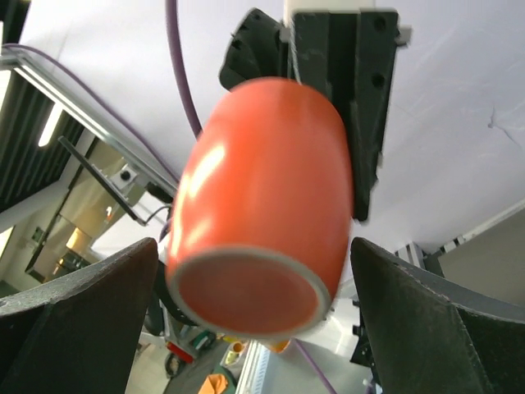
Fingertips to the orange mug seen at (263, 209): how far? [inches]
Close to 2.0 inches.
